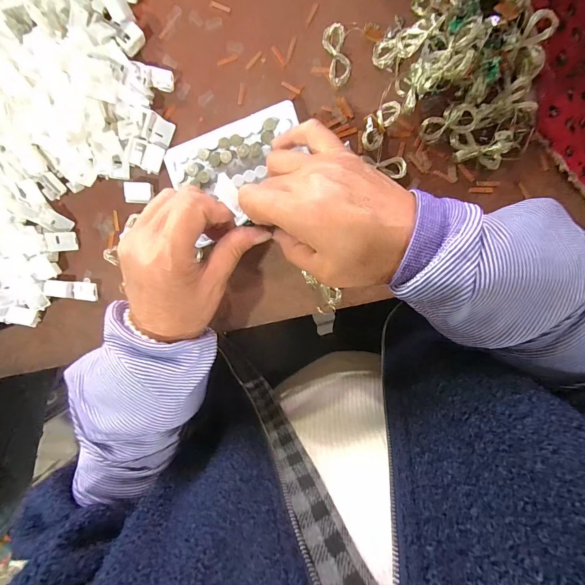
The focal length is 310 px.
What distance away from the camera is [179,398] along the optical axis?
24.1 cm

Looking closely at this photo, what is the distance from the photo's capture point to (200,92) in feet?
1.081

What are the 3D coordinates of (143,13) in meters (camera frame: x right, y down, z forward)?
(-0.156, -0.292, 0.327)

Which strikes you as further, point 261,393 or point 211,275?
point 261,393

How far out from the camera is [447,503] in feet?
0.629

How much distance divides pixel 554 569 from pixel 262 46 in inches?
17.72

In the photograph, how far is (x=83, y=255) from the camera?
34.6 centimetres

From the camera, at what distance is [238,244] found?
23.5cm

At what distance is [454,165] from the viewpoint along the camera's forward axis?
0.307m

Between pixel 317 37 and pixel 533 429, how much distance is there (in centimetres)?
38.3

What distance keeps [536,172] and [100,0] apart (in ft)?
1.527

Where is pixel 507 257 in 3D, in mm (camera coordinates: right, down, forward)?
(150, -24, 218)

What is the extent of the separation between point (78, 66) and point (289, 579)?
1.457ft

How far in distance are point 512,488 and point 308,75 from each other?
377 millimetres

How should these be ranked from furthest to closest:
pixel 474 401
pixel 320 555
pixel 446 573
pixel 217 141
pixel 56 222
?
pixel 56 222
pixel 217 141
pixel 474 401
pixel 320 555
pixel 446 573

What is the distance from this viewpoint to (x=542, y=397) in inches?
8.05

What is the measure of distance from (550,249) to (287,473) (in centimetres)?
24.6

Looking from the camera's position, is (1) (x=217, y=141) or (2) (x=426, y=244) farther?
(1) (x=217, y=141)

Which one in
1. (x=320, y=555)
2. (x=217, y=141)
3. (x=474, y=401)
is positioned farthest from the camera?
(x=217, y=141)

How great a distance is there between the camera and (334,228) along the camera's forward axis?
0.633ft

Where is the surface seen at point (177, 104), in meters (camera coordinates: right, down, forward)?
(-0.122, -0.200, 0.332)

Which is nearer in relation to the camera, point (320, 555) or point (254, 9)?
point (320, 555)

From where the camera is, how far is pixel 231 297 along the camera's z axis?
335 mm
